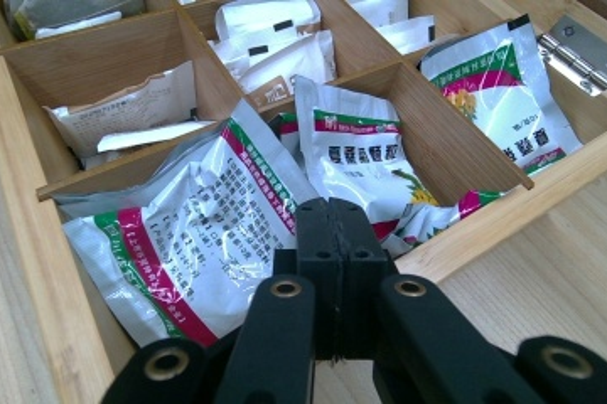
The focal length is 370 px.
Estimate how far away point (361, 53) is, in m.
0.170
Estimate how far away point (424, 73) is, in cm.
15.1
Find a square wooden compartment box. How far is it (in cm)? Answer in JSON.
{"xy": [61, 71], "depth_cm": 14.8}
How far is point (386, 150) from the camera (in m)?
0.156
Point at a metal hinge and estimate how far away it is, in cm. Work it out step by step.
Pixel: (587, 61)
Opposite edges: (569, 77), (597, 38)
Apparent size = sqrt((597 - 569)^2 + (77 - 38)^2) = 48 px
True size ≈ 2.0 cm
Depth = focal length * true size / apparent size = 370 * 2.0 / 48 = 15.4 cm
